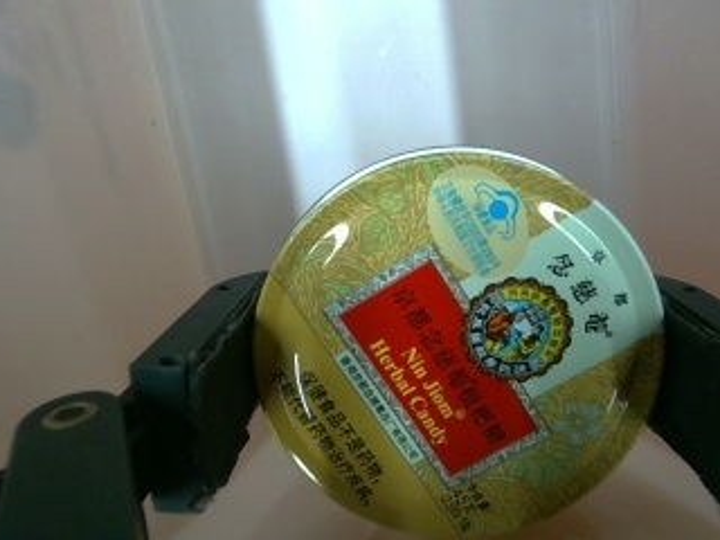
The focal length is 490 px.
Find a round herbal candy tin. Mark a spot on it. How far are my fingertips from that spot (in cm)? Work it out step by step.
Where the fingertips would meet: pixel (442, 297), depth ≈ 11.2 cm
Round herbal candy tin: pixel (460, 316), depth ≈ 6.7 cm
Ahead = object depth - fingertip depth = 6.7 - 11.2 = -4.5 cm
Right of the fingertips ≈ -0.1 cm
Down from the fingertips ≈ 0.0 cm
Straight-line distance = √(ahead² + right² + down²) = √((-4.5)² + (-0.1)² + 0.0²) = 4.5 cm
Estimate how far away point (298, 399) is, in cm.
7.3
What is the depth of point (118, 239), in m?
0.167
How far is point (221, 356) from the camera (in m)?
0.069
